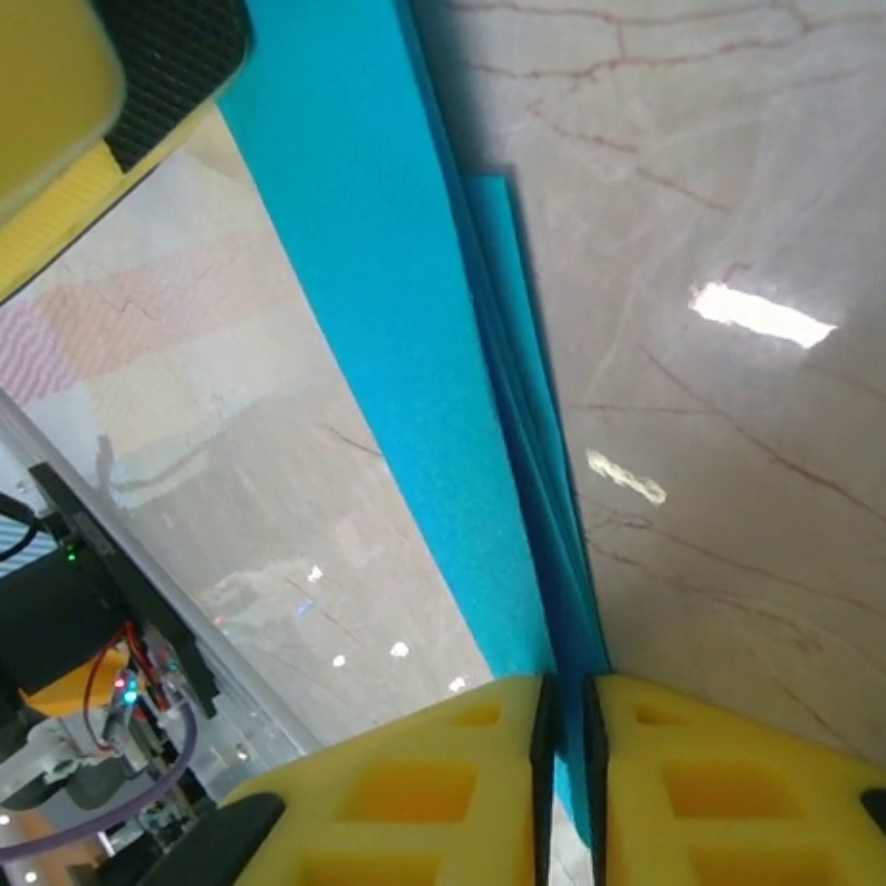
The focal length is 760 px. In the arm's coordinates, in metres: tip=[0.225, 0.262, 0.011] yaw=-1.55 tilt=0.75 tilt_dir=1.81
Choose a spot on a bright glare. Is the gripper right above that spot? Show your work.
Bright glare: pixel (725, 305)
Going straight down, the gripper lands at: (568, 712)
Offset right in the image ≈ 0.013 m
Offset up in the image ≈ 0.058 m
Image right, in the arm's axes = (cos(yaw), sin(yaw)) = (cos(-1.55), sin(-1.55)) = (0.021, -1.000)
Image up, in the arm's axes = (-sin(yaw), cos(yaw)) = (1.000, 0.021)
Move = offset right * image right + offset up * image up = 0.013 * (0.021, -1.000) + 0.058 * (1.000, 0.021) = (0.058, -0.012) m
Target = tip + move = (0.225, 0.262) + (0.058, -0.012) = (0.283, 0.250) m
Length of the move = sqrt(0.058^2 + (-0.012)^2) = 0.059 m
Lined up (within 0.02 m)? 0.059 >= 0.02, so no
